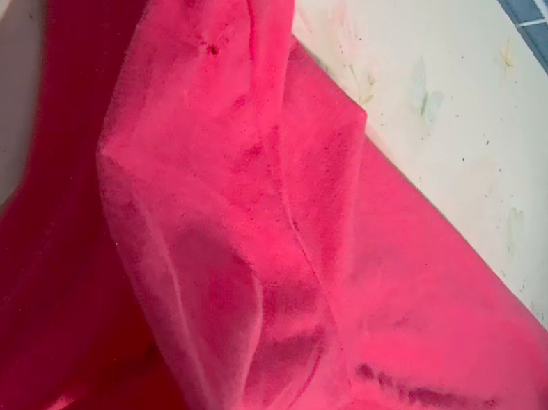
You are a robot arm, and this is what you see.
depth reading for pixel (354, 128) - 235mm
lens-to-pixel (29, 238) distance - 130mm
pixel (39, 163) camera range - 133mm
